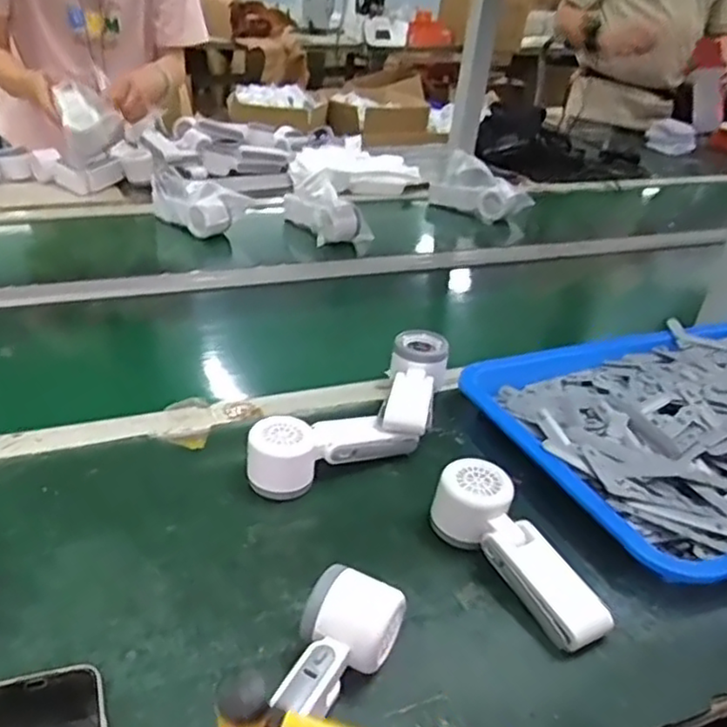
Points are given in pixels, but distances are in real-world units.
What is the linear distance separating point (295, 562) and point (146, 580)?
114 millimetres

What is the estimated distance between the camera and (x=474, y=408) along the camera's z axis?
0.71m

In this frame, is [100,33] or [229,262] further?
[100,33]

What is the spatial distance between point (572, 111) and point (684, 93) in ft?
1.06

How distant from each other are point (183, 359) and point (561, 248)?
895mm

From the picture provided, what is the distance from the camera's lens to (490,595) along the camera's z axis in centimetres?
50.4

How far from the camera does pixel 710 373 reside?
731mm

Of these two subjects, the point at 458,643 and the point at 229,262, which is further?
the point at 229,262

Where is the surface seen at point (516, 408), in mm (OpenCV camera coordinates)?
(155, 49, 710)

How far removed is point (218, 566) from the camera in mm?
501

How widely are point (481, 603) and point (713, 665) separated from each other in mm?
171

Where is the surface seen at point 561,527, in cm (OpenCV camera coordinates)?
(16.7, 14.0, 57.8)

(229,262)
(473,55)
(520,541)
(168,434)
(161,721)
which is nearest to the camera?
(161,721)

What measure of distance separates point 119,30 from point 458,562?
1.38 metres

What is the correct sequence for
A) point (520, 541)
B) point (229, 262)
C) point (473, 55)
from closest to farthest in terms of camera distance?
point (520, 541), point (229, 262), point (473, 55)

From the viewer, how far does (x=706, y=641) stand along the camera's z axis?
50.3 centimetres

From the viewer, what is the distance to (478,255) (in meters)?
1.32

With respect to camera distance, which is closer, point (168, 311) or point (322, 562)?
point (322, 562)

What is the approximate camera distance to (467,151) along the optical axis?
55.59 inches

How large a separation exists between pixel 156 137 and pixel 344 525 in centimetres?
116.2

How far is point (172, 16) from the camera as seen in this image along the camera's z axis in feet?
4.86

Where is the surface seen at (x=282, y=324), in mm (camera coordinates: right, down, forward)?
(-193, -87, 1621)

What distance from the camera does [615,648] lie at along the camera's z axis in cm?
48.1
